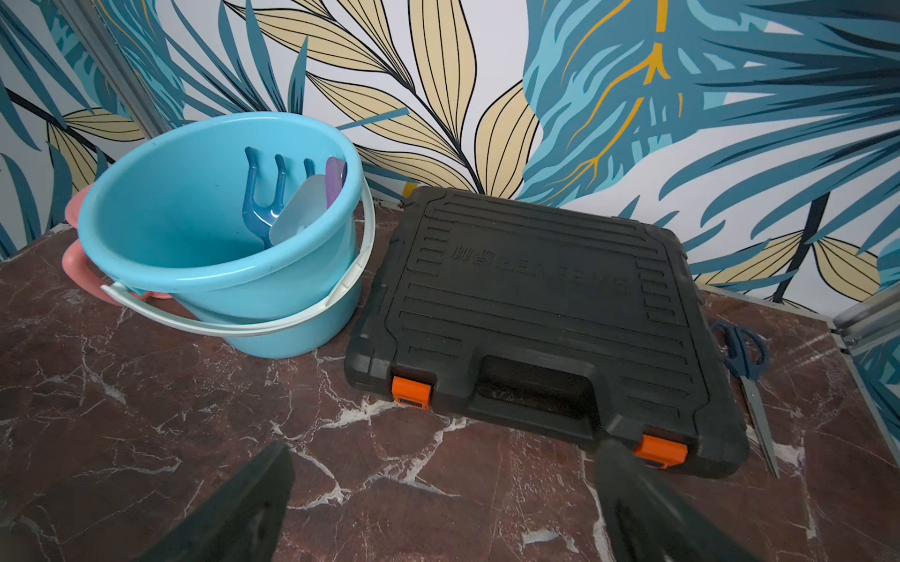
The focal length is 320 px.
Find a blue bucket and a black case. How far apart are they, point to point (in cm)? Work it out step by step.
Blue bucket: at (164, 232), depth: about 30.9 cm
Black case: at (536, 309), depth: about 33.3 cm
Offset in the image plane: about 37.8 cm
Depth offset = 33.3 - 30.9 = 2.4 cm
Total distance = sqrt(offset in the image plane^2 + depth offset^2) = sqrt(37.8^2 + 2.4^2) = 37.9 cm
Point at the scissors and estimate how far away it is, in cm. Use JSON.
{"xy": [745, 367], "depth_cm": 37.9}
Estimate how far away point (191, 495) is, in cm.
29.0
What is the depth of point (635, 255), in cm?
38.7
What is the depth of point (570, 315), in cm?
32.9
